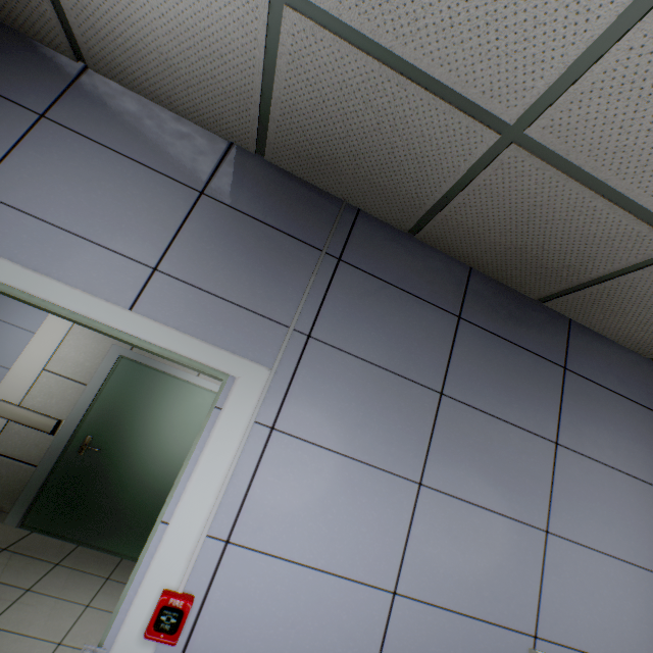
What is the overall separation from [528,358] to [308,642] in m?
1.88

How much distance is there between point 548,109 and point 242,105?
1.32 m

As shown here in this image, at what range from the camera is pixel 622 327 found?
2.12 m

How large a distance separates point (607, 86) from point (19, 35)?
265cm

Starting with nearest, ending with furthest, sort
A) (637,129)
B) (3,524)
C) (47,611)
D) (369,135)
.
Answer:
(637,129), (369,135), (47,611), (3,524)

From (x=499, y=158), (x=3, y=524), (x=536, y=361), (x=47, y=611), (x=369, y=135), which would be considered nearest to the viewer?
(x=499, y=158)

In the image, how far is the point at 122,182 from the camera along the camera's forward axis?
1633mm

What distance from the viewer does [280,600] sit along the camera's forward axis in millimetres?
1388

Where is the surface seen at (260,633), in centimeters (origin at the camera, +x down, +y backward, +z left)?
(126, -134, 27)

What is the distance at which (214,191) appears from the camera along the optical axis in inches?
69.1

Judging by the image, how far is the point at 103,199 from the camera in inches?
62.5

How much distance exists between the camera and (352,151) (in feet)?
5.33

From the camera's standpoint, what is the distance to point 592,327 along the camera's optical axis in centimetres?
223

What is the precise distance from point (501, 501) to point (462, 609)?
546 millimetres

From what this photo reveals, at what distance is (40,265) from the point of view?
145 centimetres

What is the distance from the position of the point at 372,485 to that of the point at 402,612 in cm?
56

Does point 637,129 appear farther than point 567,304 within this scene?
No

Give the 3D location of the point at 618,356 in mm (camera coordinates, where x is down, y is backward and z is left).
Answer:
(209, -2271, -2034)

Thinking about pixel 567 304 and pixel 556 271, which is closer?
pixel 556 271

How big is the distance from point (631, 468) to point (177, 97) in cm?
344

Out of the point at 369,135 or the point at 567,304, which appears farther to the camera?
the point at 567,304

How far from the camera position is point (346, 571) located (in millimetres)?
1482

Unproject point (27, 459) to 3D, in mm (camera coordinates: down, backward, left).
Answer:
(1543, -3783, 3470)
